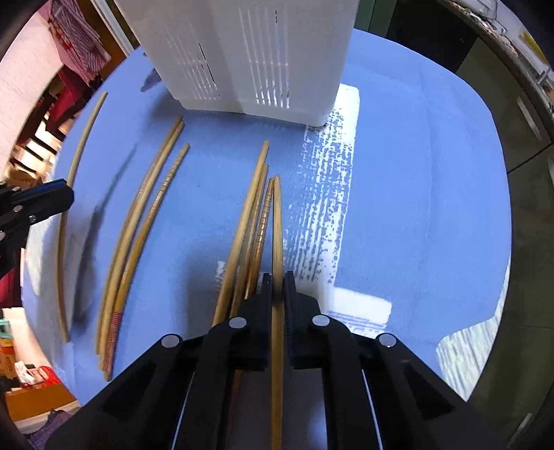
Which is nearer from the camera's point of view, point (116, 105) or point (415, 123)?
point (415, 123)

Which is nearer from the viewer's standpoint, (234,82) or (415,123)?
(234,82)

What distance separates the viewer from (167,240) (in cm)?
13.9

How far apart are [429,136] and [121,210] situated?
0.919 feet

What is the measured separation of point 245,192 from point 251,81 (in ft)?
0.253

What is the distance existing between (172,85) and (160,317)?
17.9 cm

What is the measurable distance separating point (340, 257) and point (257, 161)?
87 mm

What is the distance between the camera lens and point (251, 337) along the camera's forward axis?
0.071m

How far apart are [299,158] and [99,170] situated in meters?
0.198

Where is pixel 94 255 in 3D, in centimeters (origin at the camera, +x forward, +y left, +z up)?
(14.0, 16.3, -2.7)

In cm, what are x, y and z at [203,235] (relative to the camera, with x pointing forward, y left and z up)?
(13.9, 4.9, -0.7)

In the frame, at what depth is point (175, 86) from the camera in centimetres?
13.2

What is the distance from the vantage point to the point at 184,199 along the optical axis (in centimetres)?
14.6

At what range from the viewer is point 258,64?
10.1cm

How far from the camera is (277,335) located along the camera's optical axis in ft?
0.388

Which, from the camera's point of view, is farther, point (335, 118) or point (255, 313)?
point (335, 118)

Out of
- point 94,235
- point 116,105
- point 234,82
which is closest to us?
point 234,82

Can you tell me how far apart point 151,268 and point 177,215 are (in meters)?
0.044

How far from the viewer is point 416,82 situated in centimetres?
16.7

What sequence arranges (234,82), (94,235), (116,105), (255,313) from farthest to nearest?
(116,105), (94,235), (234,82), (255,313)

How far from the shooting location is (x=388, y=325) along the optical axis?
0.390ft

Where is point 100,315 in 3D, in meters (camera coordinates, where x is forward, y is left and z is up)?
(0.126, 0.152, -0.077)

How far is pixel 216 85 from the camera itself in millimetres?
127
